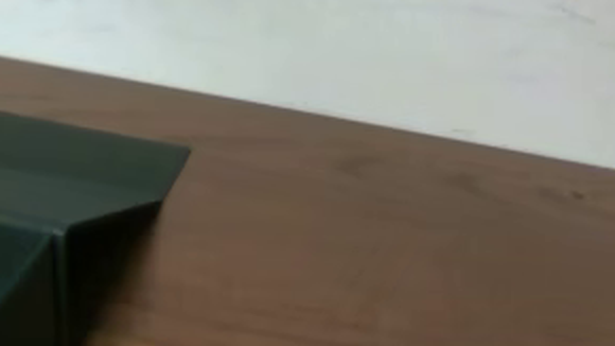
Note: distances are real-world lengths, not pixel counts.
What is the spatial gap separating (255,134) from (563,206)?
25.3 centimetres

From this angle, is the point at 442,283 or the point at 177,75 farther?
the point at 177,75

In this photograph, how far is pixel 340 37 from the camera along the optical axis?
0.588 meters

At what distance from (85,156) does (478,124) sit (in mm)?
337

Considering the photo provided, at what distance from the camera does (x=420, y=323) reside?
0.392 m

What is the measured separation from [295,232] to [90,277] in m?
0.138

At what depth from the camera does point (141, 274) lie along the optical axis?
1.275 feet

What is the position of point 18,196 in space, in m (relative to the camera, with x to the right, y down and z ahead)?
(-0.147, 0.012, 0.344)

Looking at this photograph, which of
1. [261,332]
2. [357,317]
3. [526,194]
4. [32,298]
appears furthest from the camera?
[526,194]

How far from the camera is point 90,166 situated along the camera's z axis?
0.477 meters

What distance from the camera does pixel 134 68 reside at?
614 mm

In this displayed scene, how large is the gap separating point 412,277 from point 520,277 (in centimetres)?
7.7

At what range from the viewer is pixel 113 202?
410mm

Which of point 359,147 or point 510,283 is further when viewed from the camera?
point 359,147

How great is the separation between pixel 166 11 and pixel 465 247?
1.037 feet

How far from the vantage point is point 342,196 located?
50.7 cm

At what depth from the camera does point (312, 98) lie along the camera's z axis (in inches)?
24.27

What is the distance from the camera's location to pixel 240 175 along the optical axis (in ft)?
1.665

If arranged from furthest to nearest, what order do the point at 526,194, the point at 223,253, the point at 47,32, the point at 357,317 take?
the point at 47,32 > the point at 526,194 > the point at 223,253 > the point at 357,317

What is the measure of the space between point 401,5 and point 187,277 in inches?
11.93

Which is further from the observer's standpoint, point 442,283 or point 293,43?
point 293,43

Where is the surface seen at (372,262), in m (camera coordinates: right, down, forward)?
(0.041, 0.057, 0.439)

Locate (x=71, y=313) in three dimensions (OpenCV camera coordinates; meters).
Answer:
(-0.108, 0.064, 0.308)
